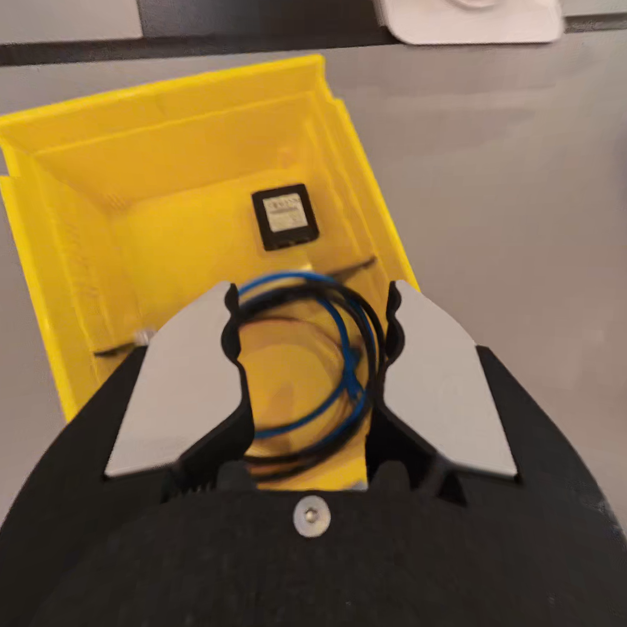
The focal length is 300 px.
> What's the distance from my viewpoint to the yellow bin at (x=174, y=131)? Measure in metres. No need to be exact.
0.22 metres.
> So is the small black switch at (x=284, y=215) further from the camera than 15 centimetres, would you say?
Yep.
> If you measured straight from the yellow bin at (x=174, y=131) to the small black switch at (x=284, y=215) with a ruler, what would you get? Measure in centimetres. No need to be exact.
10 centimetres.
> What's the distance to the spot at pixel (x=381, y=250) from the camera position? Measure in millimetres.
214 millimetres.
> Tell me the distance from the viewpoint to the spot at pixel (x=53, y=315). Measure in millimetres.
170 millimetres.
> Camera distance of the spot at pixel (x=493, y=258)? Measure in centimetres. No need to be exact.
32 centimetres.
